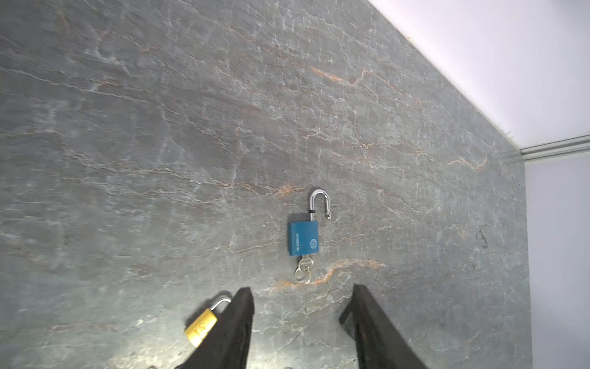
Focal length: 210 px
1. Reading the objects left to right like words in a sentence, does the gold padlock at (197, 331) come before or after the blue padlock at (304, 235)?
before
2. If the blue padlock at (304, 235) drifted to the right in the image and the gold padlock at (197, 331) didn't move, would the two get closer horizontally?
no
